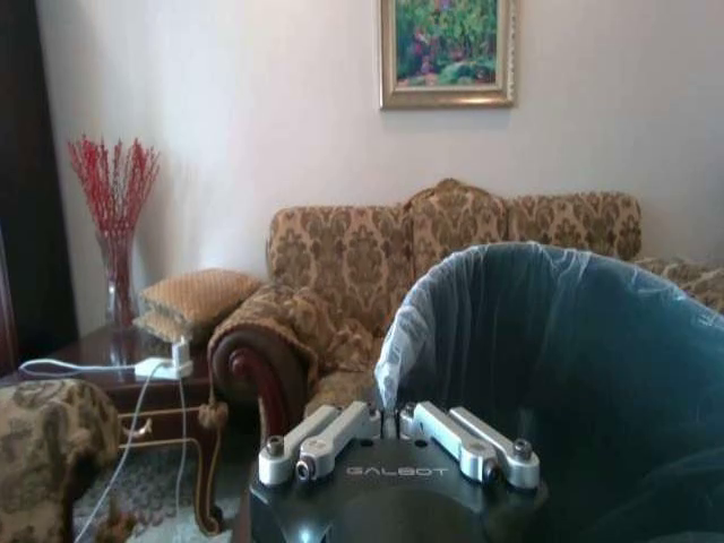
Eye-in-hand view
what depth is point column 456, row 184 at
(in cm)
Measured from the camera, point column 456, row 184 is 214.6 cm away.
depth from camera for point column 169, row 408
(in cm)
Seen from the camera, point column 169, row 408 lies at a depth of 138.9 cm.
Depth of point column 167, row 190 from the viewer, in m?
In this image, the depth of point column 167, row 190 is roughly 2.111 m.
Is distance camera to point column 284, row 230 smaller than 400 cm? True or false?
true
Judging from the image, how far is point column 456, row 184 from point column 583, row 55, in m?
The distance of point column 456, row 184 from point column 583, row 55 is about 1.002 m.
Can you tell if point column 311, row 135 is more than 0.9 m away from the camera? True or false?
true
